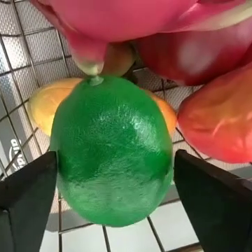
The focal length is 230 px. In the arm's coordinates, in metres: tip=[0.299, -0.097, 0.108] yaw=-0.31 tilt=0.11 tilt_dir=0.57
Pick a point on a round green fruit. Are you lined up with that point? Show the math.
Round green fruit: at (111, 150)
Spot straight below the gripper: (121, 163)
Error right in the image ≈ -0.006 m
Error up in the image ≈ 0.012 m
Image right, in the arm's axes = (cos(yaw), sin(yaw)) = (cos(-0.31), sin(-0.31)) = (0.952, -0.305)
Image up, in the arm's axes = (-sin(yaw), cos(yaw)) = (0.305, 0.952)
Move = error right * image right + error up * image up = -0.006 * (0.952, -0.305) + 0.012 * (0.305, 0.952) = (-0.002, 0.013) m
Target = tip + move = (0.299, -0.097) + (-0.002, 0.013) = (0.297, -0.084) m
Distance to move = sqrt((-0.002)^2 + 0.013^2) = 0.013 m
Lined up (within 0.02 m)? 0.013 < 0.02, so yes
